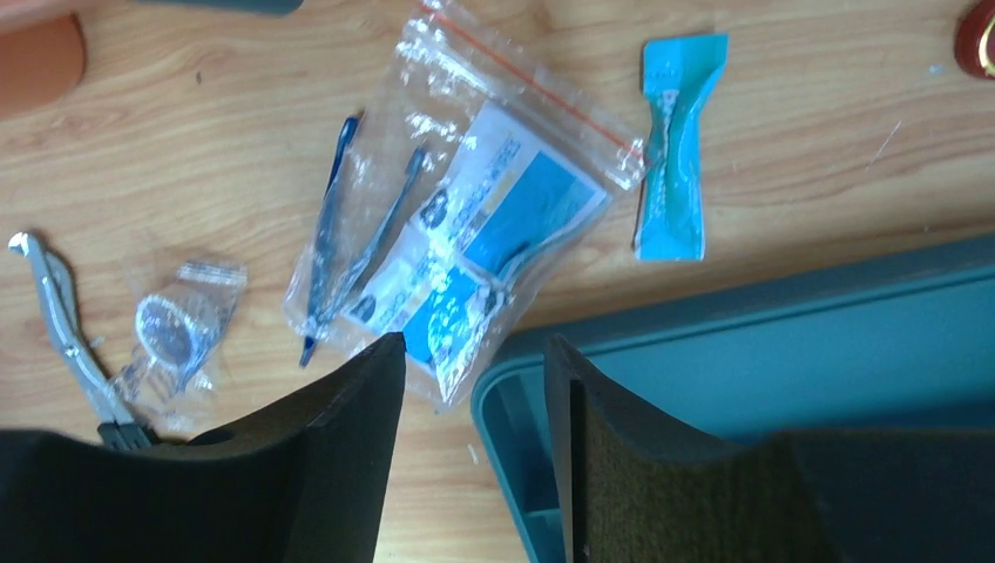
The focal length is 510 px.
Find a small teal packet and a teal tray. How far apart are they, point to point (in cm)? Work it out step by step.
Small teal packet: pixel (685, 59), depth ≈ 15.3 cm
Teal tray: pixel (847, 345), depth ≈ 19.0 cm
Offset in the image plane ≈ 11.9 cm
Depth offset = 19.0 - 15.3 = 3.7 cm
Distance = √(offset in the image plane² + depth offset²) = √(11.9² + 3.7²) = 12.5 cm
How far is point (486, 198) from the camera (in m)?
0.17
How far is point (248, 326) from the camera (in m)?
0.22
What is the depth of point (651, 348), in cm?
19.8
